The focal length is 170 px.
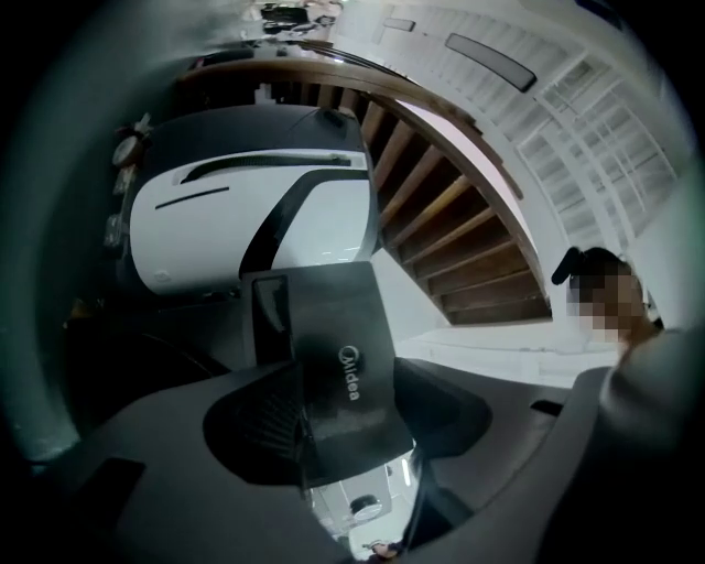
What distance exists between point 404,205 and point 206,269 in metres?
1.660

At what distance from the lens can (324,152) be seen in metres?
0.473

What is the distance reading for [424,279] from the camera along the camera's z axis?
194.2 cm

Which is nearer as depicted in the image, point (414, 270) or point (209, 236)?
point (209, 236)

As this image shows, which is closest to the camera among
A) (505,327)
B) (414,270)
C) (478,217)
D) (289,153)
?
(289,153)

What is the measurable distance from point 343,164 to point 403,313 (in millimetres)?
1856

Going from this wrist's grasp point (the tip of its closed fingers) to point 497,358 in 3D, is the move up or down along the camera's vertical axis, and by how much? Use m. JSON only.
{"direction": "down", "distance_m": 0.914}

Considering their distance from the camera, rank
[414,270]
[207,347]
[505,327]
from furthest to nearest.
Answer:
[414,270], [505,327], [207,347]

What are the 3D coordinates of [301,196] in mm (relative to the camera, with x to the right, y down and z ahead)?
(-148, -237, 451)

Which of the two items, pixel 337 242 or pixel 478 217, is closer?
pixel 337 242

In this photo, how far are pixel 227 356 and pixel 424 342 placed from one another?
9.100 feet

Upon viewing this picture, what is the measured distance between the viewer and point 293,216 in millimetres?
451

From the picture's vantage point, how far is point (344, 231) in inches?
20.56

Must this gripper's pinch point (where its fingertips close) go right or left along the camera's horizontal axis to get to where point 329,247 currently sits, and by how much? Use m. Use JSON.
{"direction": "left", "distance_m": 0.079}

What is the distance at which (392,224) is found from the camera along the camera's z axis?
71.59 inches

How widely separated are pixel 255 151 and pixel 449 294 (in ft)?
7.390

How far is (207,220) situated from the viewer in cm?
35.8

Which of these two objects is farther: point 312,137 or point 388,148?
point 388,148

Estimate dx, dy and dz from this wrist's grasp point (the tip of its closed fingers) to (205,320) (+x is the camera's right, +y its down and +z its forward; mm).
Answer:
(-252, 18, 111)

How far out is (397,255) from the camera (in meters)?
2.059

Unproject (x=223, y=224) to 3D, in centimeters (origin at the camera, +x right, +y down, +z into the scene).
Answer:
(-34.8, -14.5, 37.5)

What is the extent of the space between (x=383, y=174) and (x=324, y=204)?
1.265 meters

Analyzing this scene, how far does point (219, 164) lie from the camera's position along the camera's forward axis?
357 mm

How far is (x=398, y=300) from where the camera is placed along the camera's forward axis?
202.0cm

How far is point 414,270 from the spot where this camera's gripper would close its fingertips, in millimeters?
2108

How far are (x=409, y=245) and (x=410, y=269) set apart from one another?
14.23 inches

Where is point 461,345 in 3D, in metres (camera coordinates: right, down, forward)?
(1.363, 0.851, 1.791)
